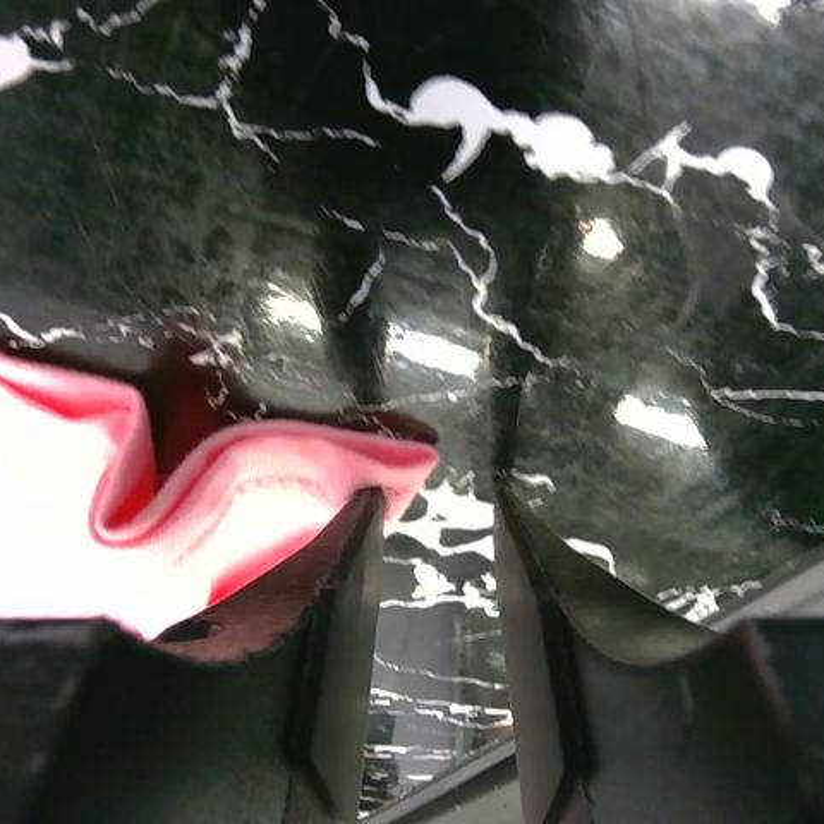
Sideways, where's the pink cloth @ column 28, row 510 compared to the fingertips? 90 millimetres to the left
i need the depth for the pink cloth @ column 28, row 510 Approx. 146 millimetres
